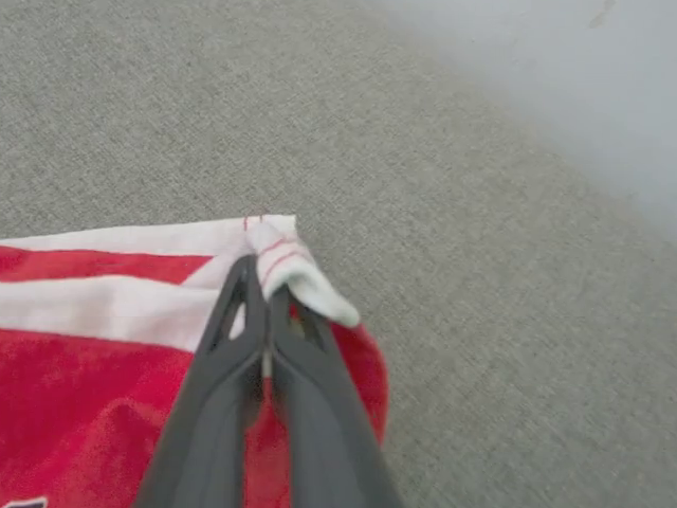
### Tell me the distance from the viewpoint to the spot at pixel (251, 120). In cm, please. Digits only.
19.3

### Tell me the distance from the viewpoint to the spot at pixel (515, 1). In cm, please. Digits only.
34.8

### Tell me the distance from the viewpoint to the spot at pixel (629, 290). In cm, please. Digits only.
18.2

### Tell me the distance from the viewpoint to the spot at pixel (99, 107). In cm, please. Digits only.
18.4

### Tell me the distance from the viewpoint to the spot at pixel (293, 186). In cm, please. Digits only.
18.0

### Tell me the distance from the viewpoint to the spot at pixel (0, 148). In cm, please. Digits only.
16.9

